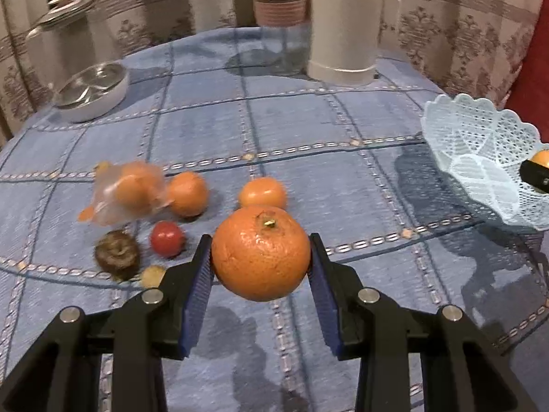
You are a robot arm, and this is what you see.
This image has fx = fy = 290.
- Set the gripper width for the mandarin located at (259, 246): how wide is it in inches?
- approximately 1.5 inches
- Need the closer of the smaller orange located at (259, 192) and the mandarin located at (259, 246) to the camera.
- the mandarin
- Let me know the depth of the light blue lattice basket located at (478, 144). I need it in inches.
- approximately 11.8 inches
